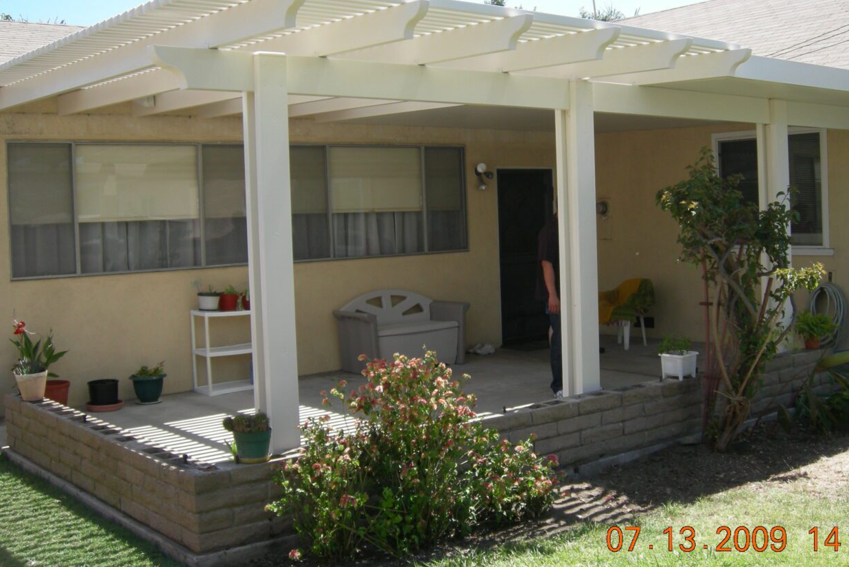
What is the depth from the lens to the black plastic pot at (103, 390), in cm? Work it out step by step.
Opposite edges: (88, 392), (118, 392)
True size across the line of sight ≈ 25.8 cm
Size in the image = 118 − 88 = 30 px
Focal length ≈ 960 px
Depth = focal length × true size ÷ size in the image = 960 × 25.8 ÷ 30 = 825.6 cm
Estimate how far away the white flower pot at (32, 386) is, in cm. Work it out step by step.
Opposite edges: (14, 375), (47, 375)
True size across the line of sight ≈ 25.3 cm
Size in the image = 47 − 14 = 33 px
Depth = focal length × true size ÷ size in the image = 960 × 25.3 ÷ 33 = 736.0 cm
